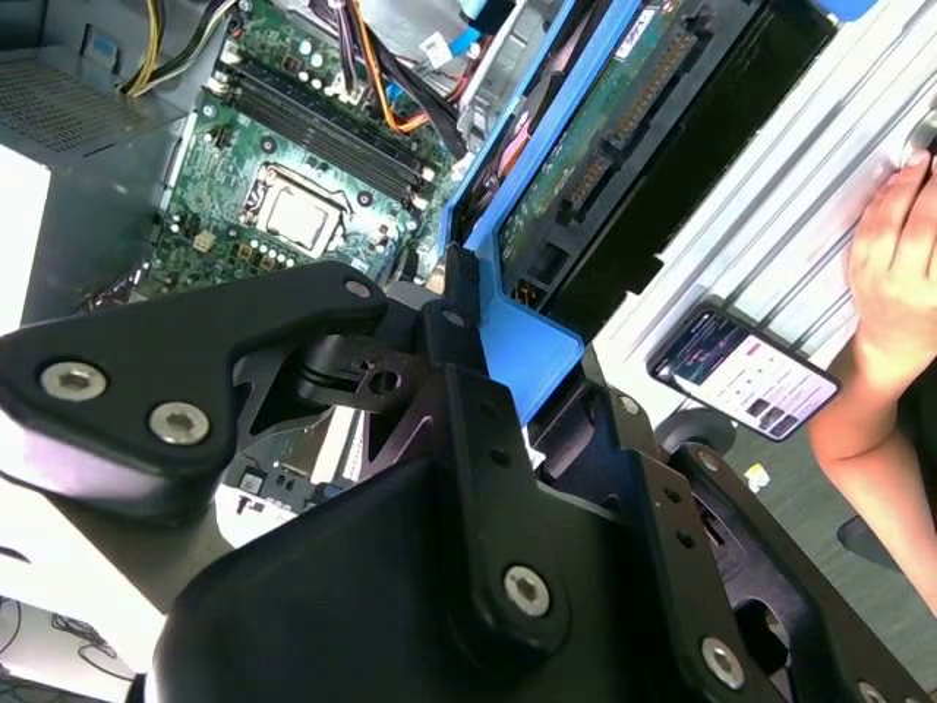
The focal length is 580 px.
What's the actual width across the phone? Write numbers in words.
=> seventy-six millimetres
